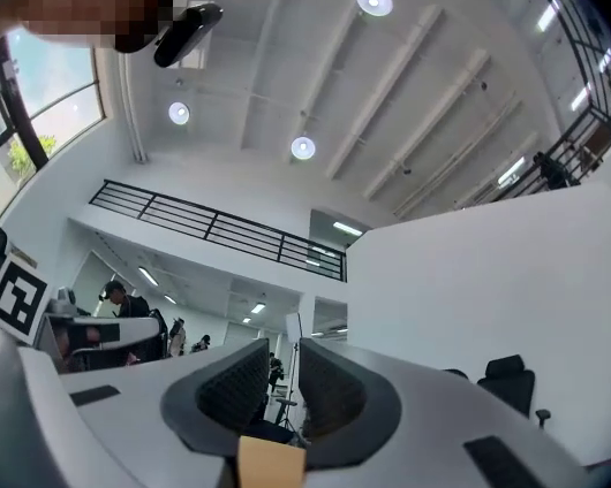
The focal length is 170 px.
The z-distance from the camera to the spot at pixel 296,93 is 3.51 meters.
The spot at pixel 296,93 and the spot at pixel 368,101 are 1.76 meters apart.
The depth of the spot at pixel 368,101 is 3.57 meters.
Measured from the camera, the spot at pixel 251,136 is 4.40 meters away.
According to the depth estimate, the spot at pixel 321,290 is 3.57 meters from the camera.
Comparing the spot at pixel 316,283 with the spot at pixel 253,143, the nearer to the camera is the spot at pixel 316,283.
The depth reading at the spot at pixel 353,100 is 3.60 meters.
